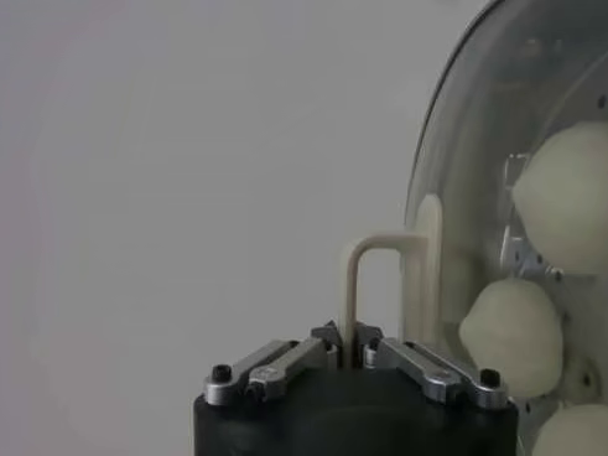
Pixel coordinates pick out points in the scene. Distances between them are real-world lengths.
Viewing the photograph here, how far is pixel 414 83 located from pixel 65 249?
477mm

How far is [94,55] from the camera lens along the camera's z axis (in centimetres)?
50.3

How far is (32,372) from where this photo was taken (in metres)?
0.527

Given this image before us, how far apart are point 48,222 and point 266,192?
0.274 meters

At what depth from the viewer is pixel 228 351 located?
514 millimetres

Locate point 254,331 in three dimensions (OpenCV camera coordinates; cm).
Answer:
(-6.1, 12.9, 51.2)

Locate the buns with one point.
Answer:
[593,196]

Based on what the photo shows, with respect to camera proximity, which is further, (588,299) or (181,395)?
(181,395)

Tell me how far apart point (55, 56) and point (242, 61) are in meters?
0.225

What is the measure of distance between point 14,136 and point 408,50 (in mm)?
491

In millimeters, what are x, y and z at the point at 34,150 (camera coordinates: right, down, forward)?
(-329, -94, 515)

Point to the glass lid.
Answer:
(482, 113)

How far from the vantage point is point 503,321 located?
221mm

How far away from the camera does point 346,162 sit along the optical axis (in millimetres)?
493

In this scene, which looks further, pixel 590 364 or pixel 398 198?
pixel 398 198

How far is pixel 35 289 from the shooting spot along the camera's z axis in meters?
0.525

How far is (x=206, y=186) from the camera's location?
50.5 centimetres

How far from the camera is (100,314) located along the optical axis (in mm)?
521
